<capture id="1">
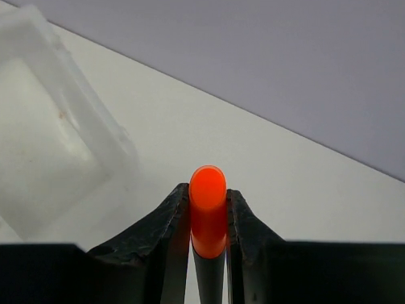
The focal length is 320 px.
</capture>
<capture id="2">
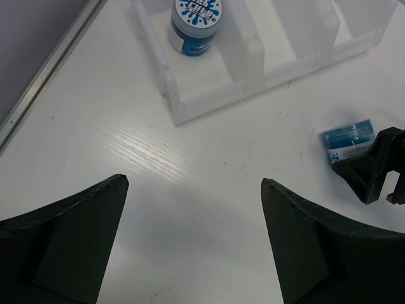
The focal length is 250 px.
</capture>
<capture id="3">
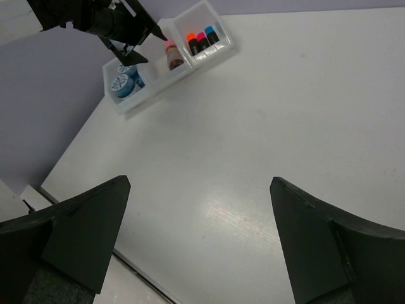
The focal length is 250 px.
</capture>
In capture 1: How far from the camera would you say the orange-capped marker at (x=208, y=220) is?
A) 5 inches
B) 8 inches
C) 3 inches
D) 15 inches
A)
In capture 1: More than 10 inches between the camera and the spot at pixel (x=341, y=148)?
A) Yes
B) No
A)
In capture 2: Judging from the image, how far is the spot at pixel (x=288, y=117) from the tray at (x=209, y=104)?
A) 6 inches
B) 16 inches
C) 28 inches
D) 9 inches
A)
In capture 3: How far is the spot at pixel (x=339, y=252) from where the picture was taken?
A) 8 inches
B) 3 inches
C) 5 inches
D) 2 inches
B)
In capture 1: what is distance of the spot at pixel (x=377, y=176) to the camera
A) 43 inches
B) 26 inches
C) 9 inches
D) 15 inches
B)
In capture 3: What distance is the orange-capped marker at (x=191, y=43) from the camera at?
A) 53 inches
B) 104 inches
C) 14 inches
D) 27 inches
D)
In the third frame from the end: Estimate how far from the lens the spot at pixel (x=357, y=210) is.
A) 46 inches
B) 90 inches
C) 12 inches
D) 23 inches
D)
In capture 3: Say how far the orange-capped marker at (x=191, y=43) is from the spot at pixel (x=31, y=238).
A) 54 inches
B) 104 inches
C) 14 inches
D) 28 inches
D)
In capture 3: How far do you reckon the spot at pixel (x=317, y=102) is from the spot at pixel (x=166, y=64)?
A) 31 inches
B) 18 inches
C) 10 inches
B)
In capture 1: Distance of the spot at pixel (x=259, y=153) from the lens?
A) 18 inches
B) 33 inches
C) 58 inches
A)
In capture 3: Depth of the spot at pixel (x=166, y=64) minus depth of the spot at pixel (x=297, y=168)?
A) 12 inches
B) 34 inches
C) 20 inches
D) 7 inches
A)
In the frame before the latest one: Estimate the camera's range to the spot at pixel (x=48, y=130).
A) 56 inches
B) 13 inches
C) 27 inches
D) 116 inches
B)
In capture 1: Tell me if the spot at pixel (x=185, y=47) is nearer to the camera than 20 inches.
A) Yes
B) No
A)
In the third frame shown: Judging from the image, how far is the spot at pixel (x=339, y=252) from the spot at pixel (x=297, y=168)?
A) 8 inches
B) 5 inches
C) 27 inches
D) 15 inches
D)
